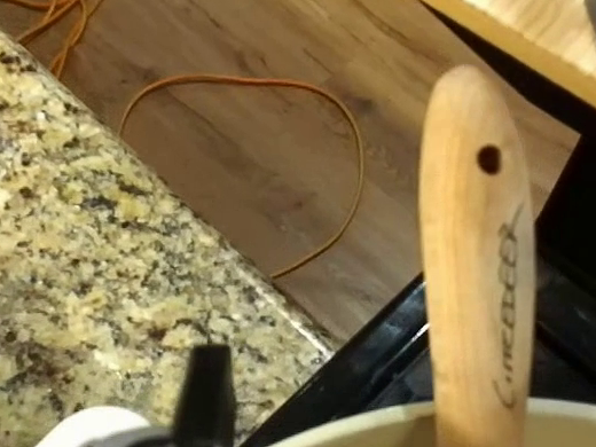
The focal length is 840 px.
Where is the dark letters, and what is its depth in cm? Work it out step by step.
Position in the image: (510, 306)
Endpoints: (502, 404), (510, 218)
Size in the image = sqrt((510 - 502)**2 + (404 - 218)**2) = 186 px
Real size ~ 3.8 cm
Distance = focal length * real size / size in the image = 840 * 3.8 / 186 = 17.2 cm
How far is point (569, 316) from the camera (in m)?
0.32
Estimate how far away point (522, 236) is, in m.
0.17
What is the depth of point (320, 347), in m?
0.38
